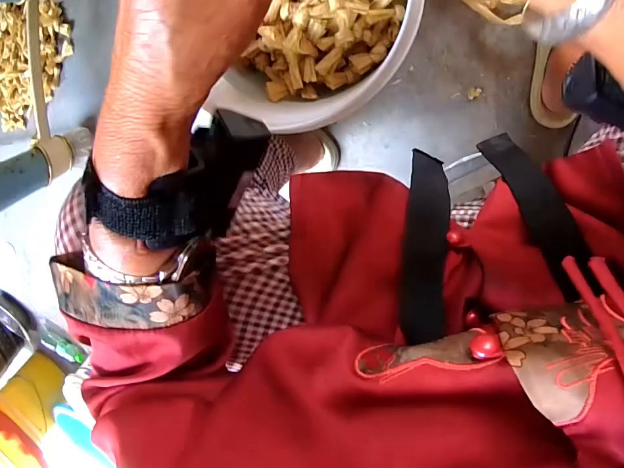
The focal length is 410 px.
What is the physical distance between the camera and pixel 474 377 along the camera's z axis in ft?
0.51

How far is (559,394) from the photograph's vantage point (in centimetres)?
12.1

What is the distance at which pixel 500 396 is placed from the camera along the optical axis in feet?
0.52

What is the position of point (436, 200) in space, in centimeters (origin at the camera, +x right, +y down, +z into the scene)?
(9.2, -2.4, 29.0)

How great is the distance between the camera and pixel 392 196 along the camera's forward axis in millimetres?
304

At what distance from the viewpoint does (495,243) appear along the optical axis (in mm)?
247

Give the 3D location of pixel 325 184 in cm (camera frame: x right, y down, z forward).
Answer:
(1.1, -3.9, 32.4)

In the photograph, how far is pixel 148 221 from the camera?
164mm

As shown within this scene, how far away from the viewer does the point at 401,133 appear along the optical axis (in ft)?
1.94

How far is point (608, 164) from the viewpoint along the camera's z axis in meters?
0.22

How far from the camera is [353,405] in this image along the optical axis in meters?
0.20
